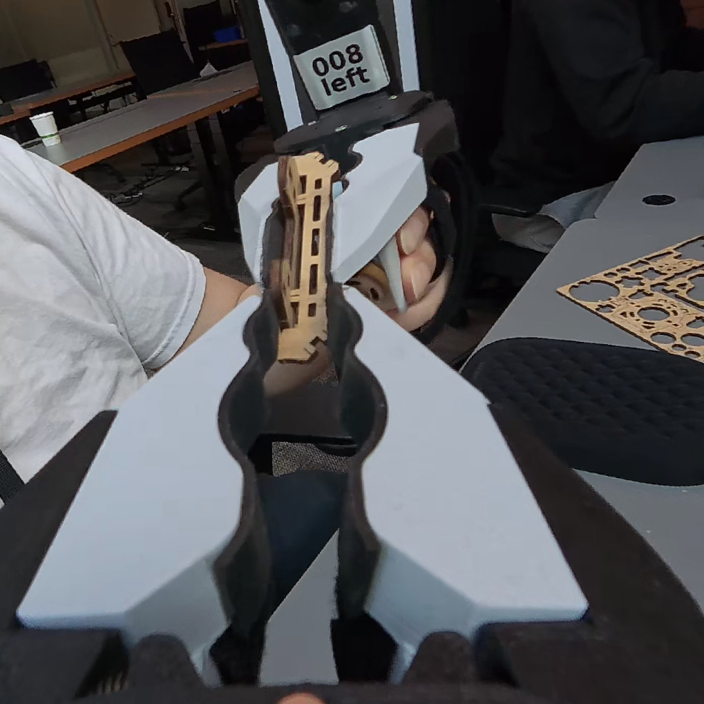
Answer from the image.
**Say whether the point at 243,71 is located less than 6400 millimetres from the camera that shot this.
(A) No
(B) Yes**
B

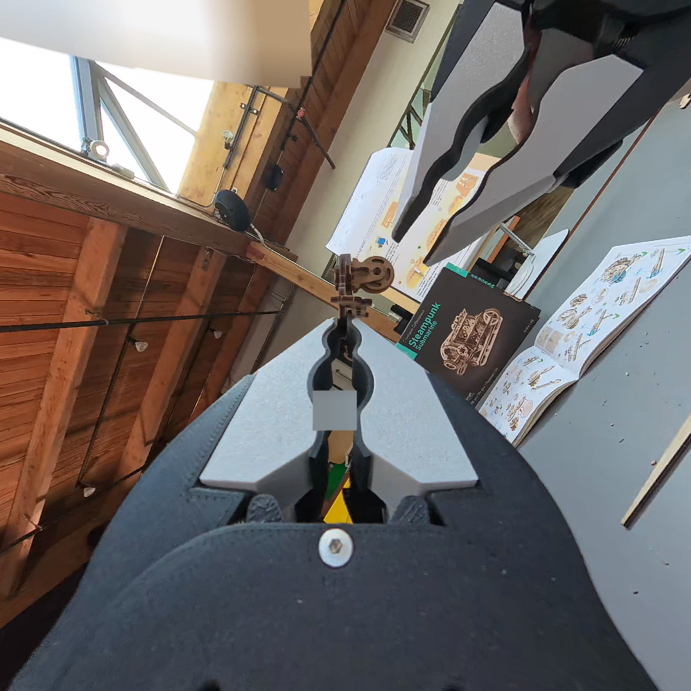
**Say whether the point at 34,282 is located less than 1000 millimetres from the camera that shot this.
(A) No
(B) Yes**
A

